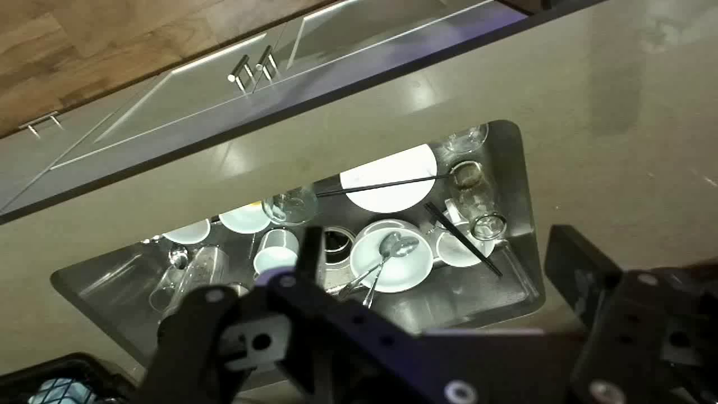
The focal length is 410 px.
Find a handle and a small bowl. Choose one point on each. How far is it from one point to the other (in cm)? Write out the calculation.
Handle: at (46, 116), depth ≈ 136.2 cm
Small bowl: at (407, 270), depth ≈ 84.6 cm
Difference across the image ≈ 121.3 cm
Depth difference = 136.2 - 84.6 = 51.6 cm
Distance = √(difference across the image² + depth difference²) = √(121.3² + 51.6²) = 131.8 cm
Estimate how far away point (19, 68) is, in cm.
132.2
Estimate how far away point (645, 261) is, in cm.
67.5
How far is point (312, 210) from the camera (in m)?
0.784
